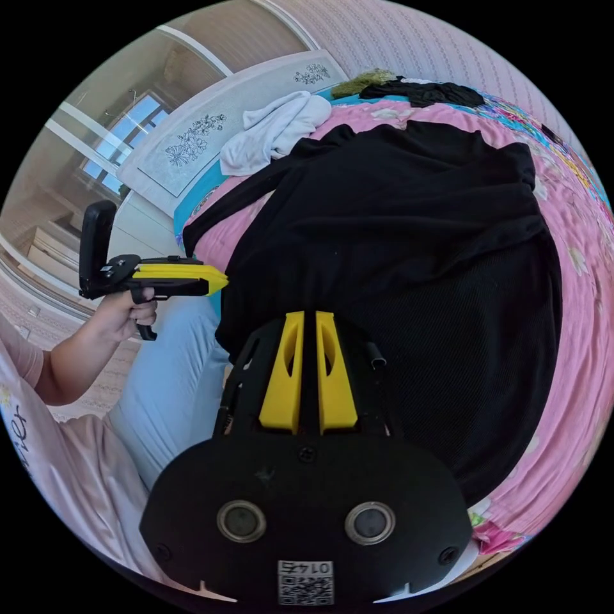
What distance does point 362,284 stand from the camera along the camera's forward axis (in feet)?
0.47

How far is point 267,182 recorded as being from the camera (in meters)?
0.29

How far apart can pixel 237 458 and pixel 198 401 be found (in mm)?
292

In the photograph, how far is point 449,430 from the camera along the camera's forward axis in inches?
3.22

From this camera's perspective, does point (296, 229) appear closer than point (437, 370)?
No

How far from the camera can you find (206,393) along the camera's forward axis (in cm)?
27.5

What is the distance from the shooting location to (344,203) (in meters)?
0.17

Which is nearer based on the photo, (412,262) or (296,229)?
(412,262)

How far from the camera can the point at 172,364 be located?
249 mm

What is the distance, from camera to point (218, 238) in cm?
33.9

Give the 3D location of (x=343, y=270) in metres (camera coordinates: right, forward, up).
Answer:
(0.032, 0.152, 0.037)

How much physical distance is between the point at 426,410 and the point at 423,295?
82mm

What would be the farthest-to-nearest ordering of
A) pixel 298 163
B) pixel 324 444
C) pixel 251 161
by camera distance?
pixel 251 161 → pixel 298 163 → pixel 324 444

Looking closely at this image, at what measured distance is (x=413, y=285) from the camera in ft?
0.40

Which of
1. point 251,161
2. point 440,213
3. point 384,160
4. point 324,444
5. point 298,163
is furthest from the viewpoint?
point 251,161

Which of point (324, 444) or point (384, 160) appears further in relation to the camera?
point (384, 160)

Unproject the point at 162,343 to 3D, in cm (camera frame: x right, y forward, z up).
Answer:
(-26.5, 26.0, -5.5)

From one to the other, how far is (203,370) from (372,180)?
382 millimetres

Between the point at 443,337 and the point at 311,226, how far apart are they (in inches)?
6.28

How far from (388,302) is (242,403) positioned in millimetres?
118

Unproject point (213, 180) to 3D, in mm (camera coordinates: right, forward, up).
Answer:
(-432, 619, 606)

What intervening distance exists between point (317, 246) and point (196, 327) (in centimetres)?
27.6

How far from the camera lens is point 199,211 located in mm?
487
